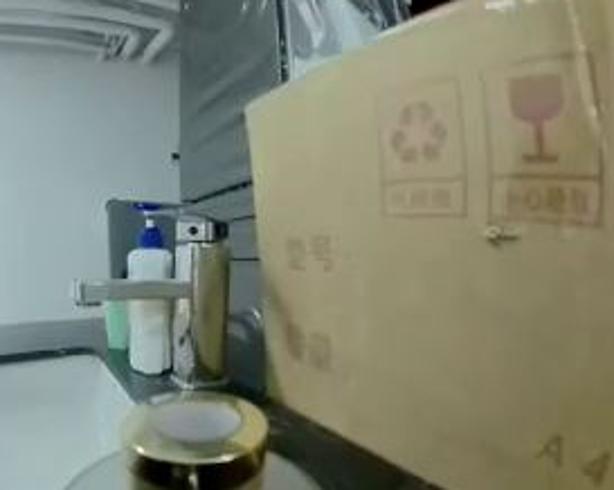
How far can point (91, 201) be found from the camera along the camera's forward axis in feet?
6.958

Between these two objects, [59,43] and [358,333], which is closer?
[358,333]

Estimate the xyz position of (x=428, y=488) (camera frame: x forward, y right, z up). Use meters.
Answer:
(0.184, 0.087, -0.146)

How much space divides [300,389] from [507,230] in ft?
0.678

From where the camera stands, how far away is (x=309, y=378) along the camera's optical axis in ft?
0.903

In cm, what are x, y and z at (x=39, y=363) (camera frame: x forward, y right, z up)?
(37.0, -38.6, -16.0)

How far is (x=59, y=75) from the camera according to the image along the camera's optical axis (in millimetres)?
1999

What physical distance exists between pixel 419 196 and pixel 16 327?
30.66 inches

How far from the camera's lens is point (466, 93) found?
16.6 cm

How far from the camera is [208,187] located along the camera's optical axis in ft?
3.057

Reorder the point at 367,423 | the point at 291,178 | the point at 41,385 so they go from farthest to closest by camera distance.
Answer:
the point at 41,385
the point at 291,178
the point at 367,423

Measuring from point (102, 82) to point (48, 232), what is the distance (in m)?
1.238

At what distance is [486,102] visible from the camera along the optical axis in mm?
160

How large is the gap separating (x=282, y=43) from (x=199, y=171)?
0.421 metres

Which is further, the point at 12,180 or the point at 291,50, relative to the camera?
the point at 12,180

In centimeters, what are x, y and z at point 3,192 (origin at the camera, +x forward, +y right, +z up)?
(168.2, -191.6, 46.8)

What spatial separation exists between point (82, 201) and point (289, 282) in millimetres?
2384

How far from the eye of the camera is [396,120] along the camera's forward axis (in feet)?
0.647

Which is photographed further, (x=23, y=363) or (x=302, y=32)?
(x=302, y=32)

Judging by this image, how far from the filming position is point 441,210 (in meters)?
0.184

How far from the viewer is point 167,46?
256.8 centimetres

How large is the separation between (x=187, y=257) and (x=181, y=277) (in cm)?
2.1

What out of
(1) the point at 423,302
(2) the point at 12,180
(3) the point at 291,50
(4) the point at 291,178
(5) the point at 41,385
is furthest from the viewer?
(2) the point at 12,180
